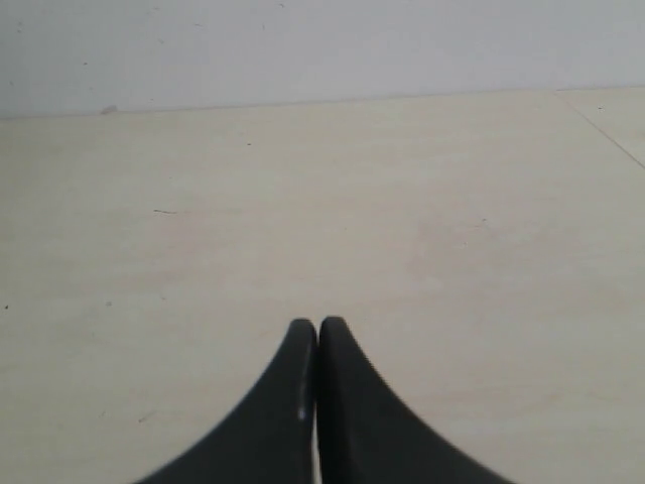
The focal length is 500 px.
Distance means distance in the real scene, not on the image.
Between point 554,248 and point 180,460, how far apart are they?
37.9cm

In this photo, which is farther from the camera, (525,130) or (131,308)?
(525,130)

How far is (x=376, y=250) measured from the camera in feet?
1.288

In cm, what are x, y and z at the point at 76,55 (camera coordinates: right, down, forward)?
(-28.3, -19.1, 57.9)

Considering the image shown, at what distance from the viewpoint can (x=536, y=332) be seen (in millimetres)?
322

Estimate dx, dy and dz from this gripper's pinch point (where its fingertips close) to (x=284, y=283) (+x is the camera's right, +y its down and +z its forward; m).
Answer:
(-0.026, 0.014, 0.245)

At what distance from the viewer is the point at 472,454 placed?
0.841 feet

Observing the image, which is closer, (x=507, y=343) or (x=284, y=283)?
(x=507, y=343)

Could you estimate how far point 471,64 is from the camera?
0.615 meters

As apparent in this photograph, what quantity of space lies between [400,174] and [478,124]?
14.5 centimetres

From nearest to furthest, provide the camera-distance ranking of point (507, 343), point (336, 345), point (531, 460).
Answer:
1. point (336, 345)
2. point (531, 460)
3. point (507, 343)

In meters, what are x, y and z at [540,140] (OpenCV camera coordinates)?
(0.233, -0.086, 0.532)

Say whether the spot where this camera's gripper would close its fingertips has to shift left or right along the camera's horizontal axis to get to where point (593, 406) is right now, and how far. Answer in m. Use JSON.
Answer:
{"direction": "right", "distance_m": 0.150}

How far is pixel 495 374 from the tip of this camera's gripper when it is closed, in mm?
213

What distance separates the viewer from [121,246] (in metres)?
0.411

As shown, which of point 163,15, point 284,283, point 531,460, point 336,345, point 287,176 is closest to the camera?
point 336,345

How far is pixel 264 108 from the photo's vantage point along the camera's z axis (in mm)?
629

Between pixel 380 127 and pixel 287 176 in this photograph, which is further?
pixel 380 127

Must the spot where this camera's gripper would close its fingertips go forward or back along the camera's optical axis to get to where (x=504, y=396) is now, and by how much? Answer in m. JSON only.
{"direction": "forward", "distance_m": 0.164}

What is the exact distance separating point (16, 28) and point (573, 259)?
0.611m

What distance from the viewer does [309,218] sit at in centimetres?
43.2

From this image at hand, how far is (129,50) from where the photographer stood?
1.895ft

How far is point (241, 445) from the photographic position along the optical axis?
0.069 meters

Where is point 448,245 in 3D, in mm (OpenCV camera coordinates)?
(102, 19, 395)

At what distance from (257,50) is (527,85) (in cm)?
34.3

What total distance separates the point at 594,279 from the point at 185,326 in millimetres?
289

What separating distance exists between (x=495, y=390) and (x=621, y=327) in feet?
0.338
